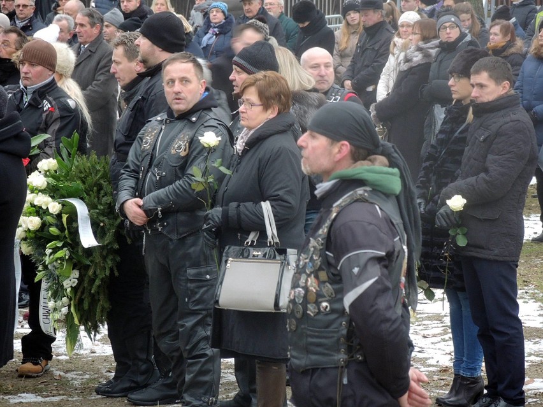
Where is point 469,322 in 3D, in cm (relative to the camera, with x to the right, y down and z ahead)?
(126, 76, 1027)

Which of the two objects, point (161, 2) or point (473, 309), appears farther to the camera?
point (161, 2)

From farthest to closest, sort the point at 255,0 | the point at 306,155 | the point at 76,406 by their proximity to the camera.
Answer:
the point at 255,0
the point at 76,406
the point at 306,155

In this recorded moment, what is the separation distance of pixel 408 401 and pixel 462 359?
14.9 ft

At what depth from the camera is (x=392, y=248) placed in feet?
18.7

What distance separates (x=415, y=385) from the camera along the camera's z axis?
19.2ft

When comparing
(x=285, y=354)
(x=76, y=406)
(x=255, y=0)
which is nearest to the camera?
(x=285, y=354)

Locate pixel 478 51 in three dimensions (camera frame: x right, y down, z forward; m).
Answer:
(1.38, -1.01, 10.76)

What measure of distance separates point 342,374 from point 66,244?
197 inches

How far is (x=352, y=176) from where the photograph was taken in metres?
5.91

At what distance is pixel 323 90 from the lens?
1217cm

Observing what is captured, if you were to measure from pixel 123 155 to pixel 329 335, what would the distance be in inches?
195

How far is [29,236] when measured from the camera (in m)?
10.6

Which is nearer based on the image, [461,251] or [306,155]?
[306,155]

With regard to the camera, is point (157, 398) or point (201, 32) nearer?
point (157, 398)

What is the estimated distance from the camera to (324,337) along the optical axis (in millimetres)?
5863

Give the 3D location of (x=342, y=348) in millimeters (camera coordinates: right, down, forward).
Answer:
(254, 518, 5781)

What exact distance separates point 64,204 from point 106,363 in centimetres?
200

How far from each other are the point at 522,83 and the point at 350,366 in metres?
12.7

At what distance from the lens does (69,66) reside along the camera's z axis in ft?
43.6

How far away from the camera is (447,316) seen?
13.9m

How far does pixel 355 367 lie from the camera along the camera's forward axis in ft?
18.9

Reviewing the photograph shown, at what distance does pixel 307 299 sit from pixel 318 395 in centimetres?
35
